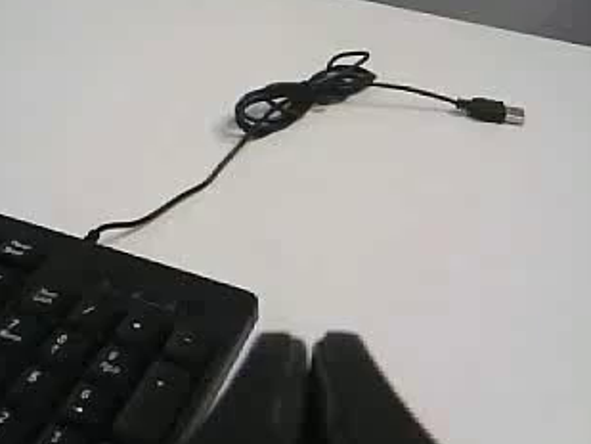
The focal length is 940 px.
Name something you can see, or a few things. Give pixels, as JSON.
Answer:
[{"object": "cable", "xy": [297, 110]}]

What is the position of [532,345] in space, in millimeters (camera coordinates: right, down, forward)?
(94, 49, 375)

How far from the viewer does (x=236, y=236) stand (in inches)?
16.09

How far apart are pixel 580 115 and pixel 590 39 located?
17.85 inches

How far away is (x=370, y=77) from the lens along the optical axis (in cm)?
52.7

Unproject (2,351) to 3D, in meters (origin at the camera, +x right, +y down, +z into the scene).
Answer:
(-0.099, 0.044, 0.322)

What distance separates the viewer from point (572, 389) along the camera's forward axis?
358 mm

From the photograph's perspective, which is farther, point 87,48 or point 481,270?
point 87,48

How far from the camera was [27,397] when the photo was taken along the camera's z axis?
1.008ft

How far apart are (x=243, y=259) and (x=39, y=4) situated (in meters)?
0.269

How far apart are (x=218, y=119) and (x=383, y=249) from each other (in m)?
0.126

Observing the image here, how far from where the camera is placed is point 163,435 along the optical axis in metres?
0.299

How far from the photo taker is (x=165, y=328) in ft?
1.108

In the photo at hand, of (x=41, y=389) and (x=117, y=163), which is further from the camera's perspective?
(x=117, y=163)

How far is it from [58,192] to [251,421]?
0.346 m

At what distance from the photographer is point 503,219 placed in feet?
1.457

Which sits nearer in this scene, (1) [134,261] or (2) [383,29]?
(1) [134,261]

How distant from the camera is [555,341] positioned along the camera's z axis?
379mm
